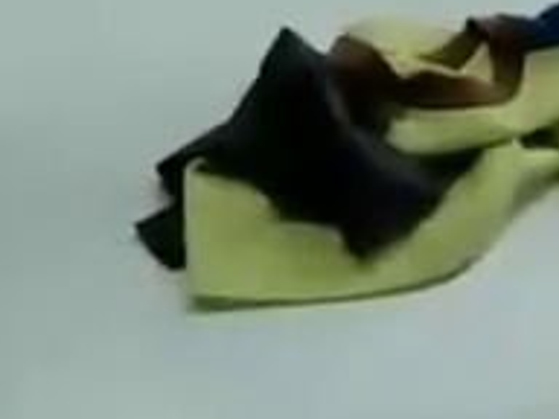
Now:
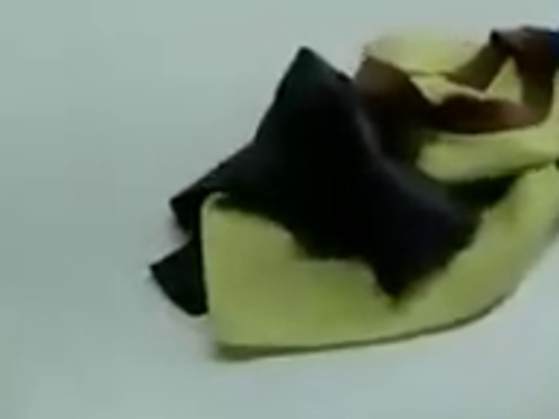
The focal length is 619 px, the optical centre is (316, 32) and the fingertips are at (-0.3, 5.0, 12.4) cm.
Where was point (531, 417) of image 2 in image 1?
[493, 377]
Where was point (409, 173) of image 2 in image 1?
[378, 145]
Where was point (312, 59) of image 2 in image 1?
[292, 38]
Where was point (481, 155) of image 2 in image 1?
[448, 130]
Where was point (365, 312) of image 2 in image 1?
[334, 271]
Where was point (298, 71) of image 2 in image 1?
[279, 49]
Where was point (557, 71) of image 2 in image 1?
[527, 54]
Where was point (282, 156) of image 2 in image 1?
[261, 127]
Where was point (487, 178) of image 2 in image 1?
[453, 152]
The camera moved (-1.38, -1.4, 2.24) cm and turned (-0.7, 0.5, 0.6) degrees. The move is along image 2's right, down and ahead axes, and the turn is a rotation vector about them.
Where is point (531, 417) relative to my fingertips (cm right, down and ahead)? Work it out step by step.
In image 1: (493, 377)
Lens distortion: too large to triangulate
Depth ≈ 20.4 cm
Right of the camera ≈ 8.7 cm
Down from the camera ≈ 15.6 cm
From the fingertips = (right, down, depth) − fingertips = (8.7, 15.6, 20.4) − (-0.3, 5.0, 12.4) = (9.0, 10.6, 8.0) cm
Between the fingers? no
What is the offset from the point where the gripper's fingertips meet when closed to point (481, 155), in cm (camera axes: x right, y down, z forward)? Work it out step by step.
In image 1: (448, 130)
Lens distortion: too large to triangulate
Depth ≈ 28.4 cm
Right of the camera ≈ 7.9 cm
Down from the camera ≈ 5.9 cm
From the fingertips = (right, down, depth) − fingertips = (7.9, 5.9, 28.4) − (-0.3, 5.0, 12.4) = (8.2, 0.9, 16.0) cm
Between the fingers? no
